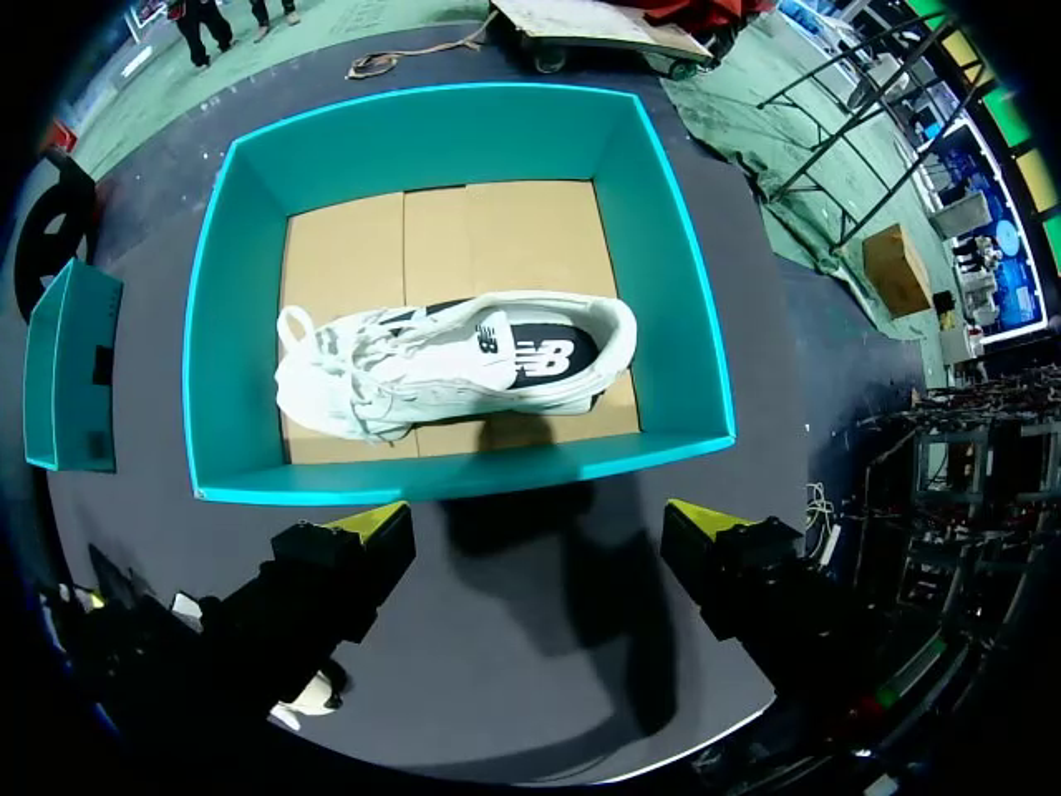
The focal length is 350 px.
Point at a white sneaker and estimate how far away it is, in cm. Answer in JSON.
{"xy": [458, 362], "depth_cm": 22.7}
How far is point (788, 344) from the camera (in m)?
0.393
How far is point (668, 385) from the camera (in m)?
0.274
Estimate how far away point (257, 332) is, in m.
0.248
